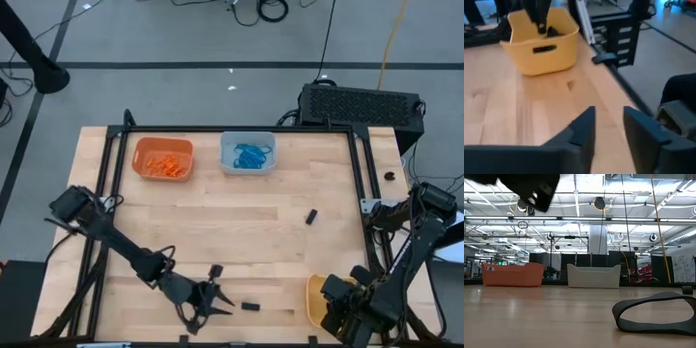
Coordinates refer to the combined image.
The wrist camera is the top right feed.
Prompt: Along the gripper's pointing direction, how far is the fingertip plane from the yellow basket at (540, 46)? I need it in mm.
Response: Approx. 187mm.

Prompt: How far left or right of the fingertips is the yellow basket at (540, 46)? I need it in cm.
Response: 10.7cm to the left, approximately.

